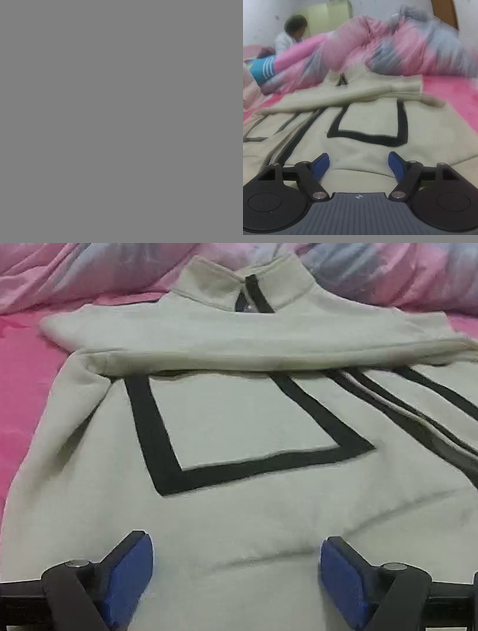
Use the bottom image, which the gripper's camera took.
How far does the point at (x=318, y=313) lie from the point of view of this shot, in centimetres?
52.4 cm

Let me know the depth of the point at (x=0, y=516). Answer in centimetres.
16.4 cm

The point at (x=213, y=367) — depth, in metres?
0.297 m

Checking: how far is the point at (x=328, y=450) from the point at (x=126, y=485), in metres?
0.104 m

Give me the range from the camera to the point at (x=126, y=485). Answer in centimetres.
17.9 cm

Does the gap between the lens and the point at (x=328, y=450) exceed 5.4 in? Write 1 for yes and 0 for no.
1

